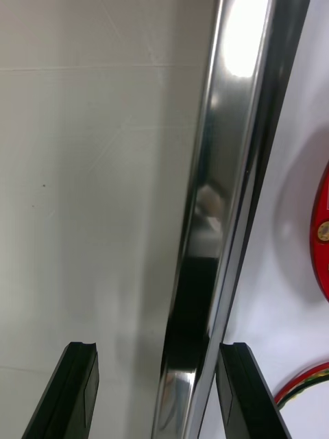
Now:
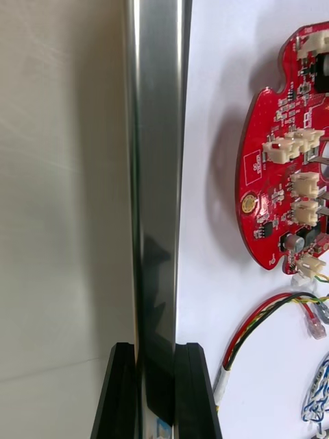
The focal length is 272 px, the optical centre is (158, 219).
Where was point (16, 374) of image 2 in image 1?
out of view
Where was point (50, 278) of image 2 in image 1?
out of view
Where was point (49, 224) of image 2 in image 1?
out of view
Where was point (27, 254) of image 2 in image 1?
out of view
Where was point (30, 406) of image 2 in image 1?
out of view
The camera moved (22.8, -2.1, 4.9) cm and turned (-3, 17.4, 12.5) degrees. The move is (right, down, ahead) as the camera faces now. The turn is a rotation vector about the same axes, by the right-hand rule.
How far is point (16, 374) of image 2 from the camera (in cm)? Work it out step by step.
In image 1: out of view, so can't triangulate
Depth ≈ 12.4 cm
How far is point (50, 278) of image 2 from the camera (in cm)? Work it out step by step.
In image 1: out of view, so can't triangulate
Depth ≈ 11.2 cm
